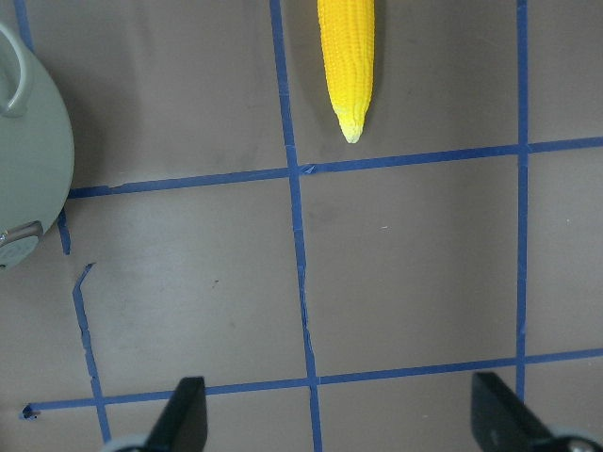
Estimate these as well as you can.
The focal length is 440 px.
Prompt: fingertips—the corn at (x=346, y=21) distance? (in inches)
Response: ~12.6 inches.

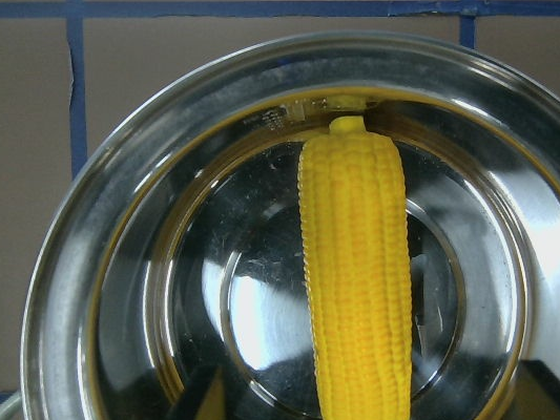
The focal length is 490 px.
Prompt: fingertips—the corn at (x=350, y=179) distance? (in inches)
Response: ~3.2 inches.

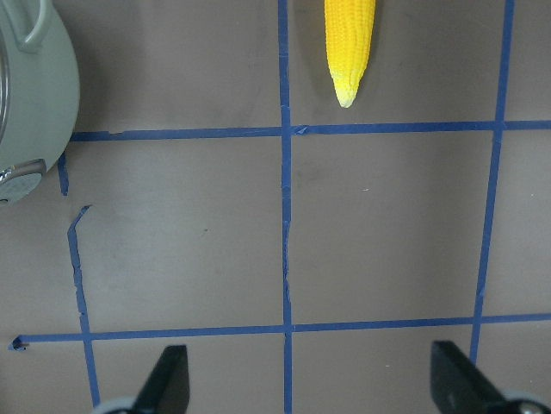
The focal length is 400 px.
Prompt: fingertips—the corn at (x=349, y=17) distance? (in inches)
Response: ~12.4 inches.

